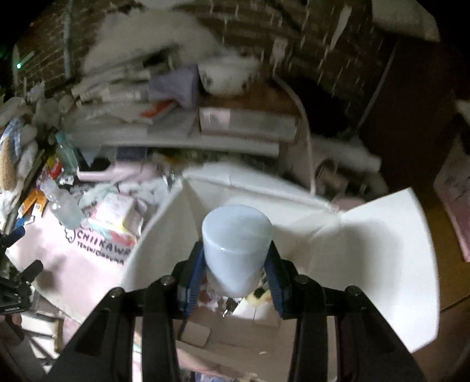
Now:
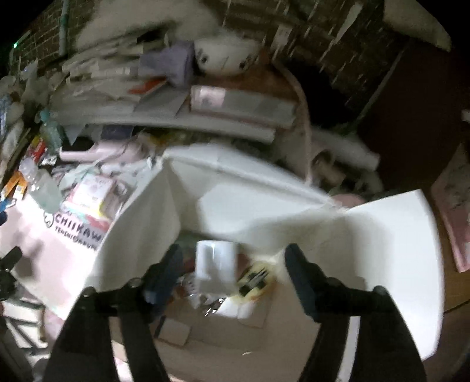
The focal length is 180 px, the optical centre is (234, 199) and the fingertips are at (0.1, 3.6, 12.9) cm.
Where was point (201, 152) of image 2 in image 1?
[215, 171]
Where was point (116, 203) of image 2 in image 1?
[138, 219]
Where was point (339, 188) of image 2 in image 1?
[345, 193]
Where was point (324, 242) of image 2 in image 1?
[327, 242]
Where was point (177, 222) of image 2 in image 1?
[197, 234]
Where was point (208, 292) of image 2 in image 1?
[225, 295]
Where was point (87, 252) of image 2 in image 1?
[110, 265]
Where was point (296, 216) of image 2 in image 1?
[301, 221]
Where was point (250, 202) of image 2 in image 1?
[260, 212]
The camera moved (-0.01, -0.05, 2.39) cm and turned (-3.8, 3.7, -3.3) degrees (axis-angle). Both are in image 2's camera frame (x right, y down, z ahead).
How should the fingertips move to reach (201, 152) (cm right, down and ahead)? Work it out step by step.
Same point in image 1: (215, 171)
Lens distortion: small
With the camera's turn undone = (215, 171) rotated by (3.8, -3.7, 3.3) degrees = (205, 157)
Disparity in y = 157 - 152 = 5 px, too small to triangulate
Depth ≈ 14.3 cm
Right of the camera = (x - centre x) × depth / focal length = (201 - 234) × 14.3 / 180 = -2.6 cm
Down from the camera = (y - centre y) × depth / focal length = (152 - 199) × 14.3 / 180 = -3.7 cm
From the fingertips = (right, down, depth) - fingertips = (-2.6, -3.7, 14.3) - (0.1, 3.6, 12.9) = (-2.7, -7.3, 1.4) cm
Would the fingertips close on that exact spot? no
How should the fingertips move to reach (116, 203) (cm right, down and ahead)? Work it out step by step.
Same point in image 1: (138, 219)
Lens distortion: too large to triangulate
Depth ≈ 19.8 cm
Right of the camera ≈ -15.4 cm
Down from the camera ≈ 0.6 cm
From the fingertips = (right, down, depth) - fingertips = (-15.4, 0.6, 19.8) - (0.1, 3.6, 12.9) = (-15.5, -3.0, 6.9) cm
Would the fingertips close on that exact spot? no
